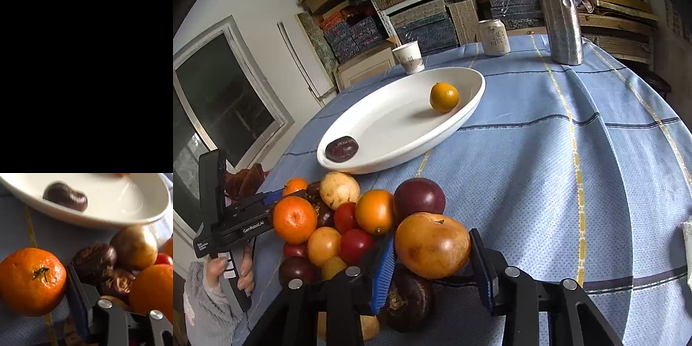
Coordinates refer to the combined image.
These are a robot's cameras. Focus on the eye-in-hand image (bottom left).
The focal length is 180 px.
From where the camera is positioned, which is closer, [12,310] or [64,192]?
[12,310]

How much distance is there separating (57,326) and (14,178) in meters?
0.17

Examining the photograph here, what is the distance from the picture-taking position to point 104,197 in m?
0.22

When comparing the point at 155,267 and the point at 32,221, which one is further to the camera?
the point at 32,221

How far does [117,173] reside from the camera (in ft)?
0.87

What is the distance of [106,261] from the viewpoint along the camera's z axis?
13.0cm

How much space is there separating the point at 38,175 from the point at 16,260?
157mm

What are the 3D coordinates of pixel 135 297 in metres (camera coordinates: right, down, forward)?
(0.033, 0.025, 0.111)

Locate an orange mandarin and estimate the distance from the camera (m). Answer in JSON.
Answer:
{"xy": [32, 281], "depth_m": 0.099}

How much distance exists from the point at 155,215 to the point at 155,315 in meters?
0.14

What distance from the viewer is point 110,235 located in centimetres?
19.5

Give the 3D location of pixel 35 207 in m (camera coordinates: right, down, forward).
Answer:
(-0.044, -0.046, 0.148)

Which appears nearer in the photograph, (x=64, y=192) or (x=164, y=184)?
(x=64, y=192)

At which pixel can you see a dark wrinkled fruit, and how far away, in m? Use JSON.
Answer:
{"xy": [65, 197], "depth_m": 0.154}

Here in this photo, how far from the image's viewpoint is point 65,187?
16.2cm

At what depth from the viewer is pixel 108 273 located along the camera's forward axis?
130mm

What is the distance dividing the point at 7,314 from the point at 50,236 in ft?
0.28

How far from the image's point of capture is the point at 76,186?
8.55 inches

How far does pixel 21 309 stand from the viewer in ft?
0.33
